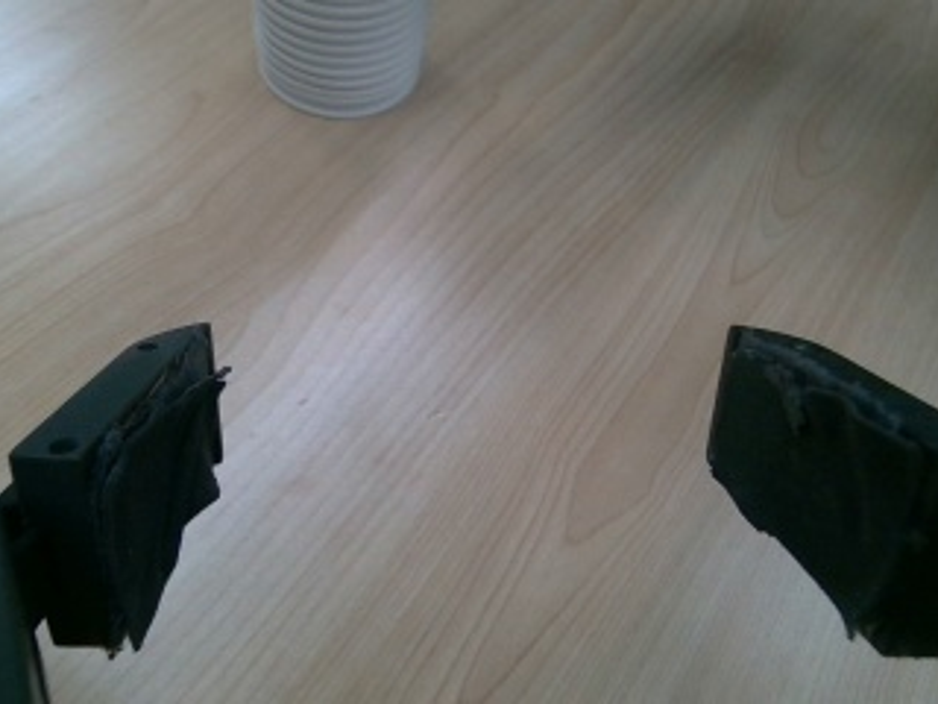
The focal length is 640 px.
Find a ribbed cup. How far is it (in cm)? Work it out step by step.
Pixel: (344, 57)
Edge pixels: (259, 60), (423, 60)
Apparent span = 423 − 259 = 164 px
Physical span ≈ 6.8 cm
Distance = focal length × physical span ÷ apparent span = 640 × 6.8 ÷ 164 = 26.5 cm
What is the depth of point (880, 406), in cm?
6.9
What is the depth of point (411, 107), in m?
0.277
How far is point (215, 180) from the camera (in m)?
0.249
